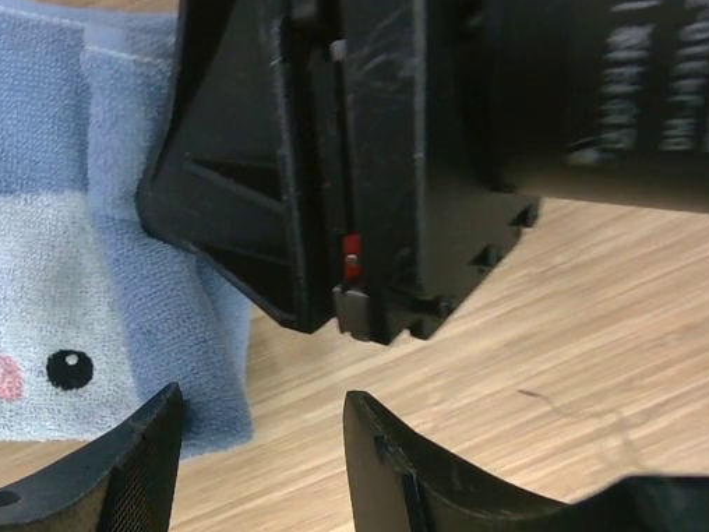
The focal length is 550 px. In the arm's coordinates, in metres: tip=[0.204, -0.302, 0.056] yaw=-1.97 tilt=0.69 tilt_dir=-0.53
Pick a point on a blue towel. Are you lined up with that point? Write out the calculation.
Blue towel: pixel (9, 306)
Where the gripper would land if it went straight down: (256, 360)
Offset right in the image ≈ -0.074 m
Offset up in the image ≈ 0.024 m
Image right, in the arm's axes = (cos(yaw), sin(yaw)) = (cos(-1.97), sin(-1.97)) = (-0.389, -0.921)
Image up, in the arm's axes = (-sin(yaw), cos(yaw)) = (0.921, -0.389)
Move = offset right * image right + offset up * image up = -0.074 * (-0.389, -0.921) + 0.024 * (0.921, -0.389) = (0.051, 0.059) m
Goal = tip + move = (0.204, -0.302) + (0.051, 0.059) = (0.255, -0.243) m
Distance to move = sqrt(0.051^2 + 0.059^2) = 0.078 m
Lined up (within 0.02 m)? 0.078 >= 0.02, so no
